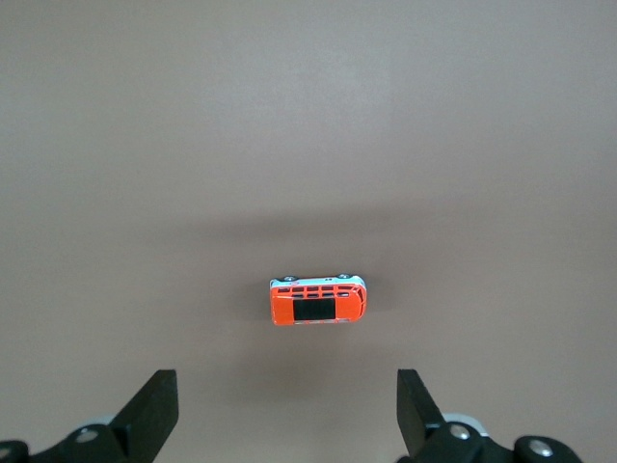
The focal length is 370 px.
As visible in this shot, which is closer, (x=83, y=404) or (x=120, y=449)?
(x=120, y=449)

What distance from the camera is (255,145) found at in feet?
1.487

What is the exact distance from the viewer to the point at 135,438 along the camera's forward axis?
118 millimetres

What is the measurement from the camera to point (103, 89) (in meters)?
0.436

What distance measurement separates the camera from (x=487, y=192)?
468mm

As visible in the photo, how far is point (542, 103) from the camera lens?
1.454 ft

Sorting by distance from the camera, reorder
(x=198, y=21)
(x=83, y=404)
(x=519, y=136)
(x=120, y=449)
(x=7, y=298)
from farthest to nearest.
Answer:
1. (x=83, y=404)
2. (x=7, y=298)
3. (x=519, y=136)
4. (x=198, y=21)
5. (x=120, y=449)

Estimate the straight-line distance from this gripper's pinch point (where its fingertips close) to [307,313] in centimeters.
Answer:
28.9

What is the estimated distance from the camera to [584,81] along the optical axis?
1.436 ft

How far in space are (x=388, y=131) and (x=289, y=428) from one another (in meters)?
0.439

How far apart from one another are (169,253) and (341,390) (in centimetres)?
30.6

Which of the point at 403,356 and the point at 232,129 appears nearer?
the point at 232,129

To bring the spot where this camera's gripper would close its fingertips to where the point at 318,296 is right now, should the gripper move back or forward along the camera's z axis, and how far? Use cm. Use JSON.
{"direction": "forward", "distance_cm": 28.5}

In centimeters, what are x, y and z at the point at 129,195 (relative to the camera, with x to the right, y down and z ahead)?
(-22.9, -5.1, 46.7)

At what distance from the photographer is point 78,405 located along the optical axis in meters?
0.536

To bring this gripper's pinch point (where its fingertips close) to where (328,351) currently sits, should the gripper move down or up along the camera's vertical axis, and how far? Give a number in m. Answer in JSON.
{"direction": "down", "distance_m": 0.099}

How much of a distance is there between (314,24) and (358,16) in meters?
0.050

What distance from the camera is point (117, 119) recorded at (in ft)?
1.458

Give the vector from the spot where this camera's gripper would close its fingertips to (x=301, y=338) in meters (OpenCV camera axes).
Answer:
(-0.004, 0.079, 0.351)

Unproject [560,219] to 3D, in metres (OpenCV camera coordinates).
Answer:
(0.320, -0.021, 0.477)

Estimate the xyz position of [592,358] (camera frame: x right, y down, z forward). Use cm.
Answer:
(39.6, 17.3, 52.3)

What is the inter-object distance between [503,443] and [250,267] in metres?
0.458

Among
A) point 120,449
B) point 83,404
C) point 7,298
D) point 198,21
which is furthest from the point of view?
point 83,404

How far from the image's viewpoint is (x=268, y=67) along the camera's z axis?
0.431 metres

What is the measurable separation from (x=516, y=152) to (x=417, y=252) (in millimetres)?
170

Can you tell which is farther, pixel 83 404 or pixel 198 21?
pixel 83 404

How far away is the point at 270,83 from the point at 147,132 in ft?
0.526
